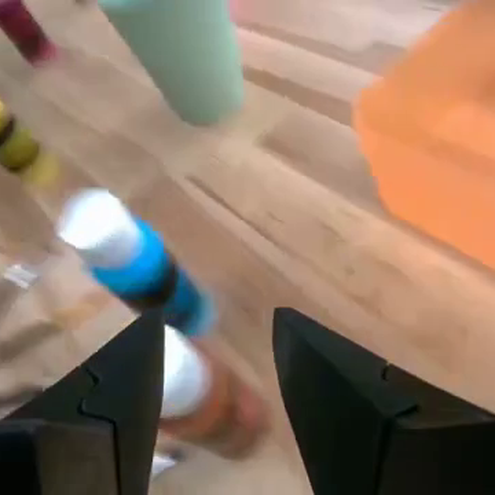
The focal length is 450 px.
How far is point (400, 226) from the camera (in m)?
0.23
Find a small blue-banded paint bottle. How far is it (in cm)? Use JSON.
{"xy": [117, 245], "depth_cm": 17.9}
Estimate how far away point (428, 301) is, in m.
0.21
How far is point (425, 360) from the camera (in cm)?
20.0
